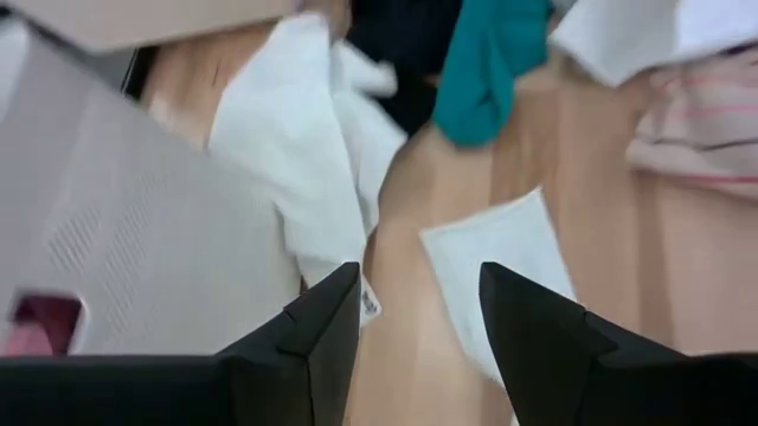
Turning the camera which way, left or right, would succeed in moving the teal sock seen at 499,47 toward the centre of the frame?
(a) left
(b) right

(b)

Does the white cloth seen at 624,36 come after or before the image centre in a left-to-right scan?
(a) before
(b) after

(b)

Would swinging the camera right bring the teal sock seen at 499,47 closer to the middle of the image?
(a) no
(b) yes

(b)

